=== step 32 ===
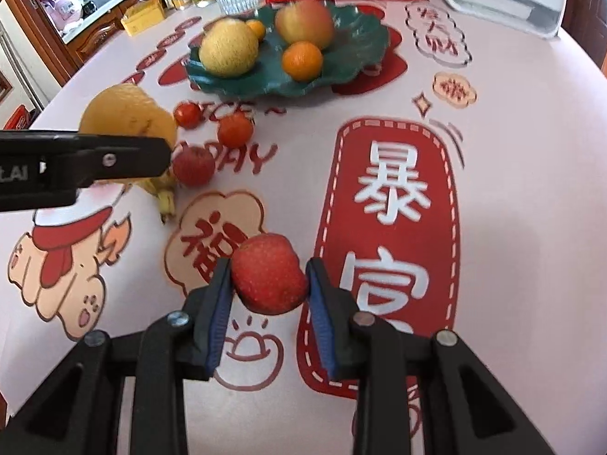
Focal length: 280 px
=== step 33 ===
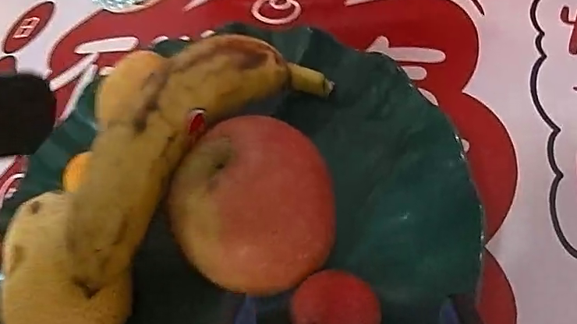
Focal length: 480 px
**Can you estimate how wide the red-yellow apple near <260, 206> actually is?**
about 62 millimeters

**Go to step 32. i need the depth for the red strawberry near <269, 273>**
about 103 millimeters

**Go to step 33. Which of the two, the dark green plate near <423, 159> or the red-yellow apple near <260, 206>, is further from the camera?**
the dark green plate

